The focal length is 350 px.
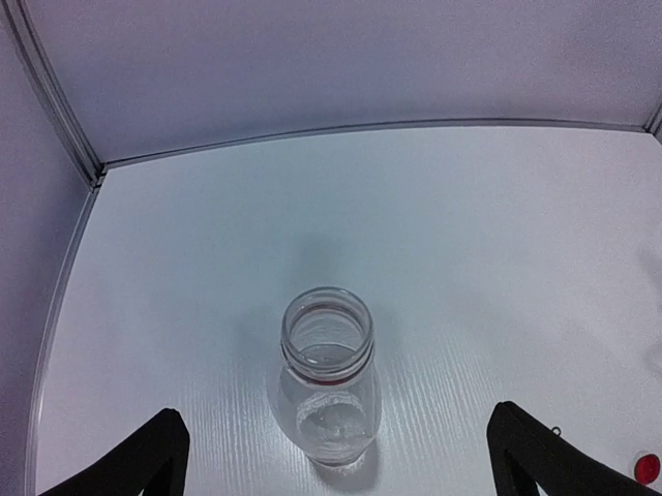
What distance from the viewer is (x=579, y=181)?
46.4 cm

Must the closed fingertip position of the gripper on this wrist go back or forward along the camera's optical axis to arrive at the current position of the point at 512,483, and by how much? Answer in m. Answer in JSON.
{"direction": "back", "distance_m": 0.021}

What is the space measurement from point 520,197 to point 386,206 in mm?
199

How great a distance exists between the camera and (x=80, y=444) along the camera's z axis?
0.895 ft

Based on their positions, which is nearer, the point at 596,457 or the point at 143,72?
the point at 596,457

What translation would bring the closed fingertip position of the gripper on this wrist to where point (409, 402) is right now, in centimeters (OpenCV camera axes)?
(7.9, 9.7, 20.7)

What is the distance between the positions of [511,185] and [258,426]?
44.8 centimetres

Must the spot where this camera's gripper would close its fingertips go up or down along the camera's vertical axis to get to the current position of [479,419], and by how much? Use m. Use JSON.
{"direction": "down", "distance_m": 0.114}

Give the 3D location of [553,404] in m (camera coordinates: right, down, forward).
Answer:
(0.231, 0.163, 0.278)

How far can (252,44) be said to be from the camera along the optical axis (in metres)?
0.423

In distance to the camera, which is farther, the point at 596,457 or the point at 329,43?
the point at 329,43

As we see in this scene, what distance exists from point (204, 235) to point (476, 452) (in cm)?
39.6

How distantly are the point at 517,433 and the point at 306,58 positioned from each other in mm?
488

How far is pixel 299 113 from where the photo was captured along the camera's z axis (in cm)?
52.3

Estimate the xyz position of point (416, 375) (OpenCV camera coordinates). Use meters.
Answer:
(0.089, 0.128, 0.316)

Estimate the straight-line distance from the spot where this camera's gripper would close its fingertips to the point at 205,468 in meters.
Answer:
0.259

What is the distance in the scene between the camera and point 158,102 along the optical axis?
1.562ft

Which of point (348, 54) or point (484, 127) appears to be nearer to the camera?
point (348, 54)

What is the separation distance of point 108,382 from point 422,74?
58.2 centimetres

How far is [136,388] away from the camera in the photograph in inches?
12.46

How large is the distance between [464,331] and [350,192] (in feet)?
0.758

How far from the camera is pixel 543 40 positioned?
1.407ft

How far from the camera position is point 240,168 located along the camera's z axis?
1.673ft

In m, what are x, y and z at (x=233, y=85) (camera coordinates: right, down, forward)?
(-0.131, -0.228, 0.470)

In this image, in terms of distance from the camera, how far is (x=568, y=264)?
37.6cm
